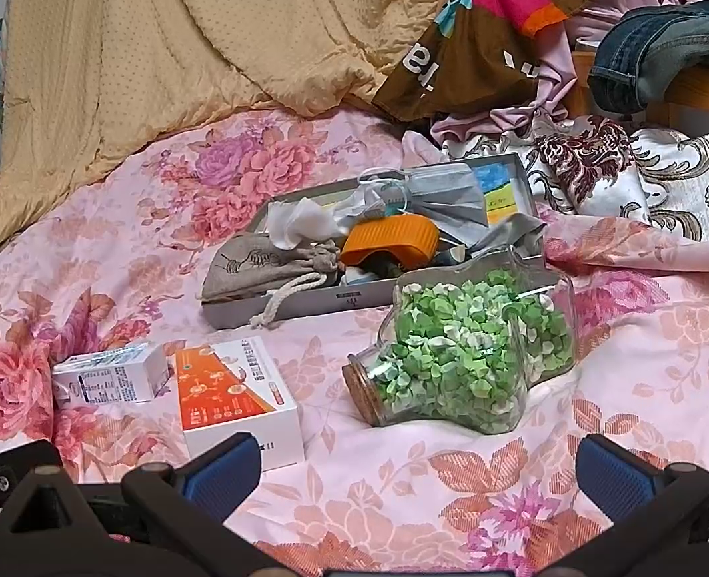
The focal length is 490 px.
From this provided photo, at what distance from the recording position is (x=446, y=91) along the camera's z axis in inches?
29.28

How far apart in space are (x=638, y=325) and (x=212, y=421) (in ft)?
0.97

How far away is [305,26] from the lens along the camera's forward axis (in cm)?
102.9

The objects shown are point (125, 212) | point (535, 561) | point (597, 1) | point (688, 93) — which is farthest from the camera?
point (125, 212)

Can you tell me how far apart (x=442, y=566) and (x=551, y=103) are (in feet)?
2.15

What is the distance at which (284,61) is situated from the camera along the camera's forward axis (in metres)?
0.95

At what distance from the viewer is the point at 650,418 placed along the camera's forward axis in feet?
0.79

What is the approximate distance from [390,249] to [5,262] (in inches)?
20.52

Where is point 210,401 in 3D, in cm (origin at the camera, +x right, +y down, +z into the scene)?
(-9.7, 7.3, 31.4)

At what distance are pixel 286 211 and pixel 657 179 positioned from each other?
359 mm

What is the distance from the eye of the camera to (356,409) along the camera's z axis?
1.159 feet

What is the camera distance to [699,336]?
277mm

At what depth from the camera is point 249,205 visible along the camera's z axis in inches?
31.40

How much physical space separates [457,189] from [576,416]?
0.29m

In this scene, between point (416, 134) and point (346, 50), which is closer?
point (416, 134)

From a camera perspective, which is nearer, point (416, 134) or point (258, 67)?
point (416, 134)

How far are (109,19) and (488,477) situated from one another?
1221 millimetres

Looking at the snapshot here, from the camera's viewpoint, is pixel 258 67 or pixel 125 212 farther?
pixel 258 67

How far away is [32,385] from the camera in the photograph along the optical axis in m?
0.38

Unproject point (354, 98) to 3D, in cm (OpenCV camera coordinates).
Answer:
(-0.8, -37.2, 92.3)

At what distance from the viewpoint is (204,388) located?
1.087 ft

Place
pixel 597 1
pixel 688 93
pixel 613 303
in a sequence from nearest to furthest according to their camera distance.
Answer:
pixel 613 303 → pixel 688 93 → pixel 597 1

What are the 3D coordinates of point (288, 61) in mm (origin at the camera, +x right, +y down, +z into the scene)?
(-148, -471, 950)
